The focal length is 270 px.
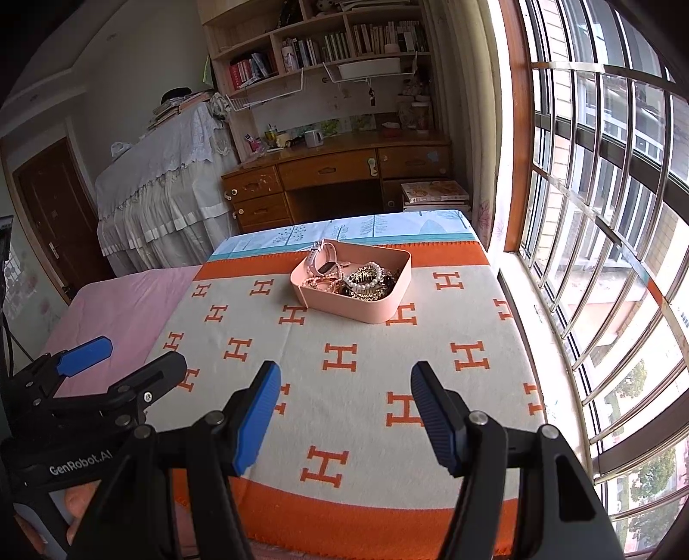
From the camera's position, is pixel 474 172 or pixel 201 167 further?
pixel 201 167

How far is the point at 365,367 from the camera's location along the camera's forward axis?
334mm

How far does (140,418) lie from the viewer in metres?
0.075

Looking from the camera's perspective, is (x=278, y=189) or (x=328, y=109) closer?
(x=278, y=189)

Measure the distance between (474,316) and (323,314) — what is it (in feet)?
0.768

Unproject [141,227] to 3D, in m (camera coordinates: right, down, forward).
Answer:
(-1.425, -0.485, 1.377)

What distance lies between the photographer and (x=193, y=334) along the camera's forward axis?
1.461 ft

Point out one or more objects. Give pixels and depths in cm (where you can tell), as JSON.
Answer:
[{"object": "tray", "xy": [358, 308], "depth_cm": 37.4}, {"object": "watch", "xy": [321, 261]}, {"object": "barred window", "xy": [603, 224]}]

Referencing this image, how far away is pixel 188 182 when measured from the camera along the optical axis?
119.5 centimetres

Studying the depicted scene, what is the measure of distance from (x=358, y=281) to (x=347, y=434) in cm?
24.8

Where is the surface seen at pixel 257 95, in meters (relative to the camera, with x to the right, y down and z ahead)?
(-0.556, -1.263, 1.229)

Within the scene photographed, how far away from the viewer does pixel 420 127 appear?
1.115 metres

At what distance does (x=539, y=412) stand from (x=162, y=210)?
6.143ft

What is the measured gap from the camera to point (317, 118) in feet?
4.602

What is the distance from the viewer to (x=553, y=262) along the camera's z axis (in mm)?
709

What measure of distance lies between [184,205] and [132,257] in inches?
32.34

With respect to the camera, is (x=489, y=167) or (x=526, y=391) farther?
(x=489, y=167)

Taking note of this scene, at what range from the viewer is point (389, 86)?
1186mm
